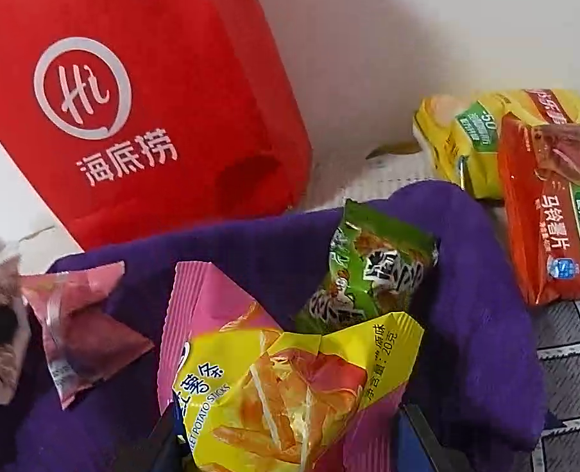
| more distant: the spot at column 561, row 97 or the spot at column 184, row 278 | The spot at column 561, row 97 |
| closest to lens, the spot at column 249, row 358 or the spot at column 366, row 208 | The spot at column 249, row 358 |
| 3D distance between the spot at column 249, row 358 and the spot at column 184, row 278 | 0.061 meters |
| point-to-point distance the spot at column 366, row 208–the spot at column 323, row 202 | 0.144 meters |
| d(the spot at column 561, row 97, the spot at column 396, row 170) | 0.159 meters |
